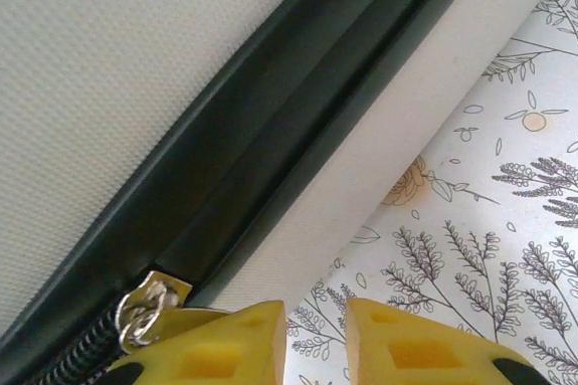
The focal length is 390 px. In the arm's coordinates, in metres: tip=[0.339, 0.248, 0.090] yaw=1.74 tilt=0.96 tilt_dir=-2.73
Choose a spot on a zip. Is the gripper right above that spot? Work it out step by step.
Zip: pixel (128, 327)
Where the gripper would land: (375, 338)
Gap right in the picture ≈ -0.024 m
Gap up in the picture ≈ -0.004 m
Picture right, in the arm's axes = (cos(yaw), sin(yaw)) = (cos(1.74), sin(1.74)) = (-0.168, 0.986)
Picture up, in the arm's axes = (-sin(yaw), cos(yaw)) = (-0.986, -0.168)
Move = gap right · picture right + gap up · picture up = -0.024 · (-0.168, 0.986) + (-0.004) · (-0.986, -0.168) = (0.008, -0.023) m
Goal = tip + move = (0.339, 0.248) + (0.008, -0.023) = (0.347, 0.225) m
Length of the move = √(0.008² + (-0.023)²) = 0.024 m
Lined up (within 0.02 m)? 0.024 ≥ 0.02, so no
